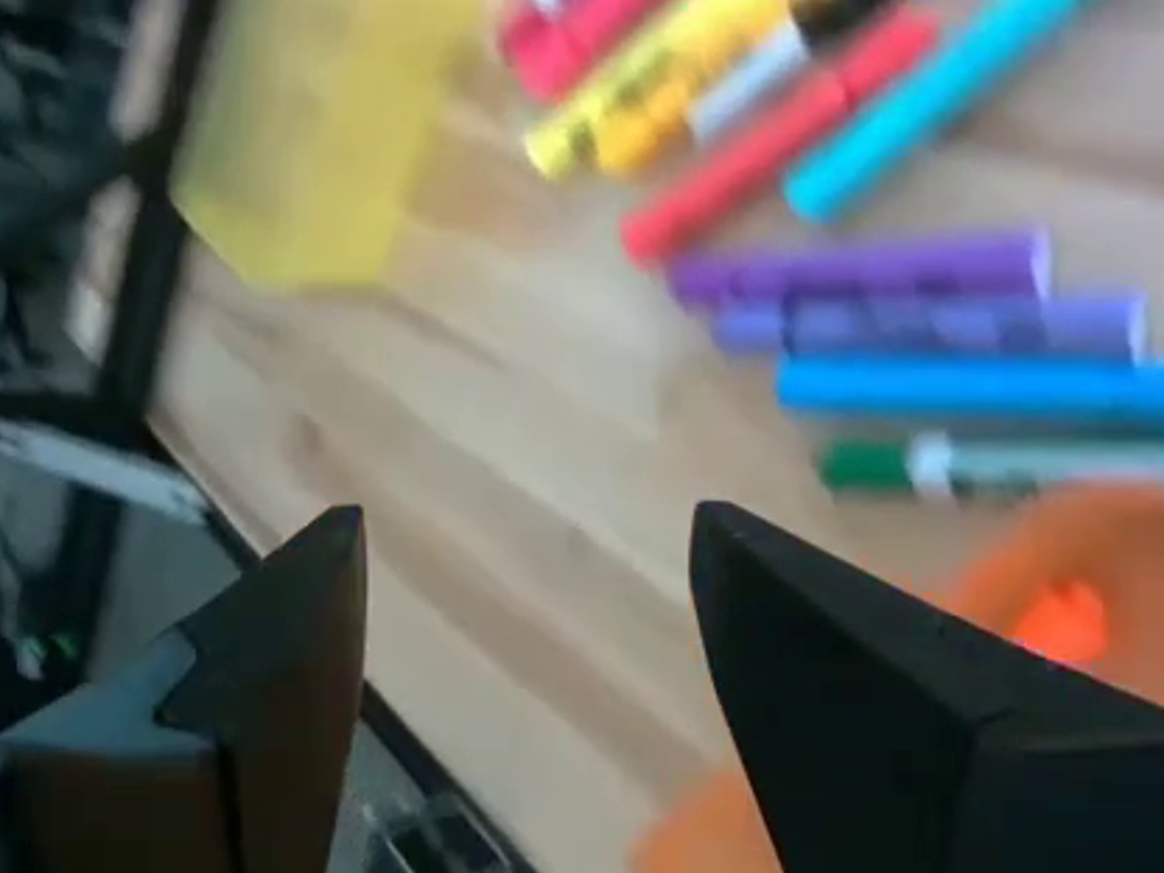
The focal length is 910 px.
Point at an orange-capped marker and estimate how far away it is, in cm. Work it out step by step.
Position in the image: (835, 90)
Opposite edges: (630, 255), (932, 15)
Size in pixels = √((932 − 630)² + (255 − 15)²) = 386 px
Actual size ≈ 12.3 cm
Distance from the camera = focal length × actual size / size in pixels = 910 × 12.3 / 386 = 29.0 cm
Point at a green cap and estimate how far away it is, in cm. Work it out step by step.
Position in the image: (860, 463)
Opposite edges: (821, 467), (905, 467)
Size in pixels = 905 − 821 = 84 px
Actual size ≈ 2.4 cm
Distance from the camera = focal length × actual size / size in pixels = 910 × 2.4 / 84 = 26.0 cm
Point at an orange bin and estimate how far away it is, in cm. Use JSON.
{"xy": [1120, 583], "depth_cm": 23.5}
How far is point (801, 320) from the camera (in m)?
0.29
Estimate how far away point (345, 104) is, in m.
0.42
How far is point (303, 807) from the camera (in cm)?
7.8
